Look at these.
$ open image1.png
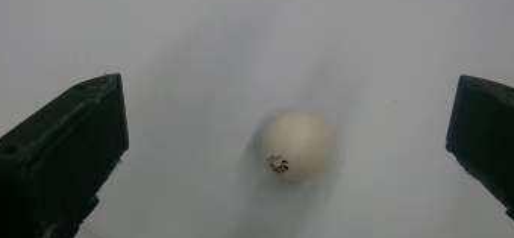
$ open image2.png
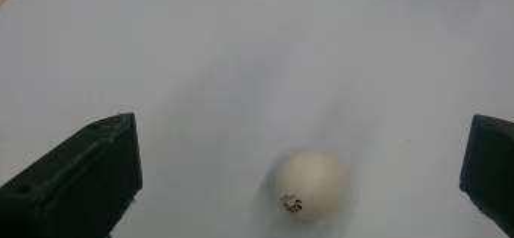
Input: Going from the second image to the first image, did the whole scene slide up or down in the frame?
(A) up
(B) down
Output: A
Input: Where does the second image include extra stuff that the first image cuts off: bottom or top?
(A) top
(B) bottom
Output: A
